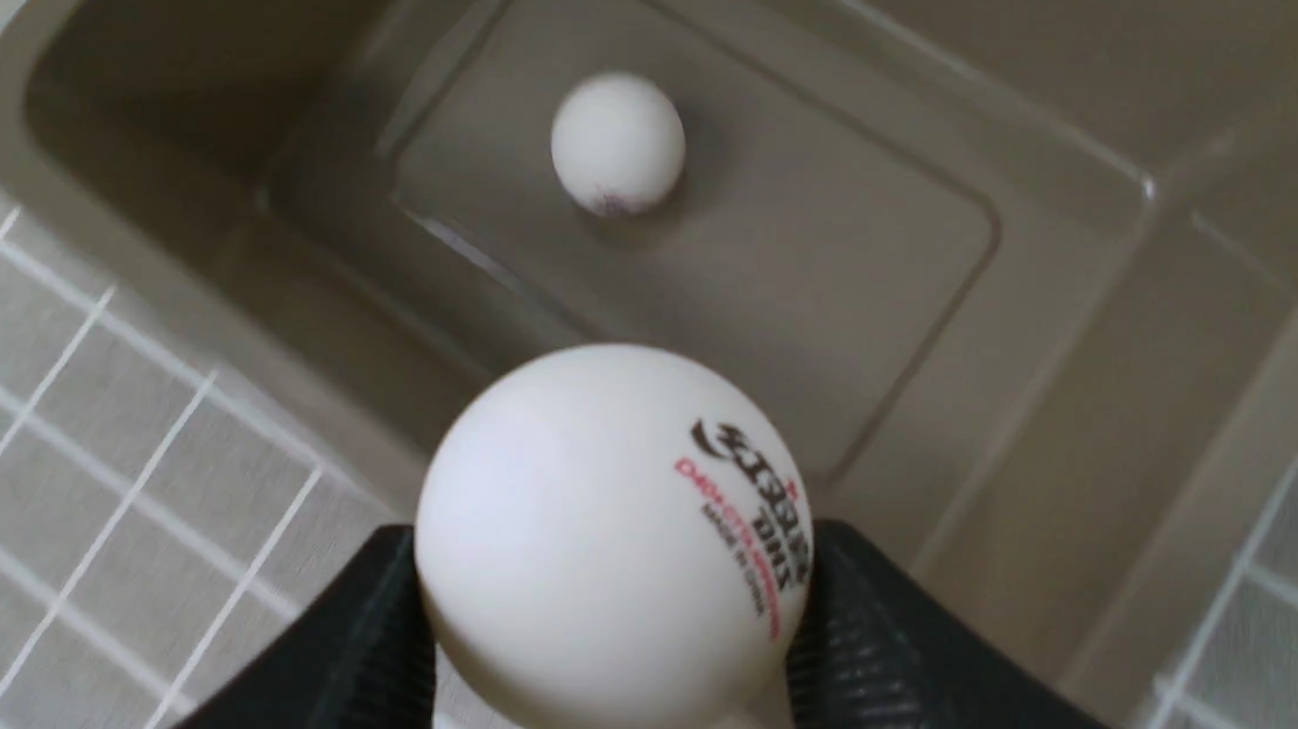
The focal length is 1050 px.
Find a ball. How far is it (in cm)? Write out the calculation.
Location: (616, 515)
Edge pixels: (417, 536), (811, 536)
Apparent size = 811 - 417 = 394 px
Real size ~ 3.9 cm
Depth = focal length * real size / apparent size = 1050 * 3.9 / 394 = 10.4 cm
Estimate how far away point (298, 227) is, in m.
0.354
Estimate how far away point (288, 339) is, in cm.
26.4
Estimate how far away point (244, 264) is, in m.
0.303
